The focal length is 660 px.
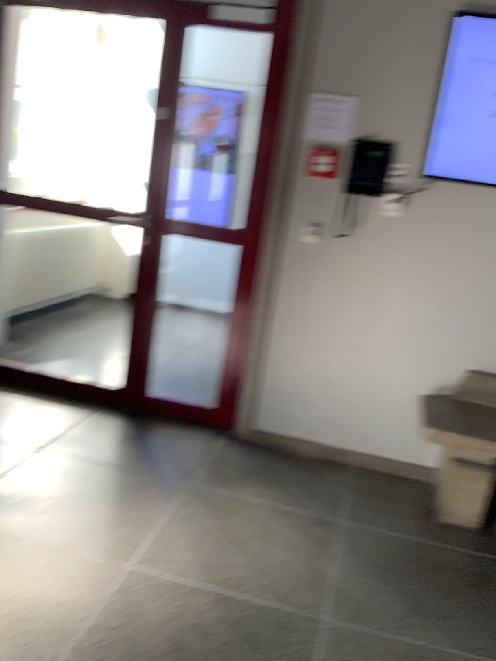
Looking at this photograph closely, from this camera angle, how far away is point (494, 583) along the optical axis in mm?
2529

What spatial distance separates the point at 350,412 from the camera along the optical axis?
3400mm

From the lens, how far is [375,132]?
311 centimetres

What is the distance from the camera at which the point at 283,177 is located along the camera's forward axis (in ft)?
10.7

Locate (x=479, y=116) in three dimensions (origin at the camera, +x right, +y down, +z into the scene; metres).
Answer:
(1.04, -0.96, 2.93)

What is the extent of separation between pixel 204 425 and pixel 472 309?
5.08 ft

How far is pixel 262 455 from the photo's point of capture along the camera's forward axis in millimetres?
3409

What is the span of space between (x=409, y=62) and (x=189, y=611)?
250 cm

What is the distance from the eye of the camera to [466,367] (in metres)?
3.22

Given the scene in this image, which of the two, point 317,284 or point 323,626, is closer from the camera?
point 323,626

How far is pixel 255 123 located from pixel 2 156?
1.57 metres

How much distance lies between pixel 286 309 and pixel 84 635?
1.87m

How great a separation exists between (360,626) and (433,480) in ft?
4.04

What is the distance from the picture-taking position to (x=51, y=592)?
83.2 inches

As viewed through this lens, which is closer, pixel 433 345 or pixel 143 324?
pixel 433 345

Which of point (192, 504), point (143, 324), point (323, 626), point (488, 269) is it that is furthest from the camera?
point (143, 324)

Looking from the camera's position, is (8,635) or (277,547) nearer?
(8,635)

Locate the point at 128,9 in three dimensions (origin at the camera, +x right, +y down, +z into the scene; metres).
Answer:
(-0.60, -1.61, 3.30)

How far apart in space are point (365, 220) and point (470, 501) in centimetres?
139

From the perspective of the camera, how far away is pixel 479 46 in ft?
9.44

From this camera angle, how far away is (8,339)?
478 cm

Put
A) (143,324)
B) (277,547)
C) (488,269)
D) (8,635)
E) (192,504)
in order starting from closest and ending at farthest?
1. (8,635)
2. (277,547)
3. (192,504)
4. (488,269)
5. (143,324)

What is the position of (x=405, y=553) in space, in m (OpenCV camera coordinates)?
(0.64, 0.90, 2.66)
